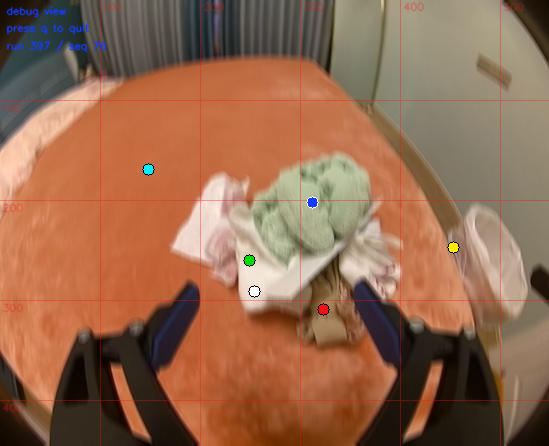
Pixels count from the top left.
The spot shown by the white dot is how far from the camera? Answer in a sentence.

It's about 19.7 centimeters away.

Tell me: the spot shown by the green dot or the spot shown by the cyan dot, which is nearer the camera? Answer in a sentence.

It's the spot shown by the green dot.

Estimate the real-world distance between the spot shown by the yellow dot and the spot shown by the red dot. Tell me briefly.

roughly 32.2 centimeters

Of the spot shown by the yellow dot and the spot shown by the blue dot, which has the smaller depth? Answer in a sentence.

The spot shown by the blue dot is nearer the lens.

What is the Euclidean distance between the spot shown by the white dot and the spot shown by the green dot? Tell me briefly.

3.3 centimeters or so.

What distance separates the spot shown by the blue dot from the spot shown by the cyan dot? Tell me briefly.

Around 35.6 centimeters.

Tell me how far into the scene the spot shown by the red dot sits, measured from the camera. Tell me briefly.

Roughly 19.1 centimeters.

